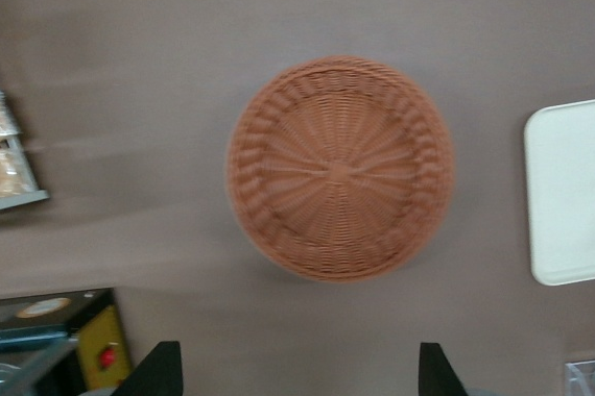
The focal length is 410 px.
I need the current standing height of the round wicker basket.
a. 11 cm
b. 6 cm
b.
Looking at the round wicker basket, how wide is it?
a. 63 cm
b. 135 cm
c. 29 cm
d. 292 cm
c.
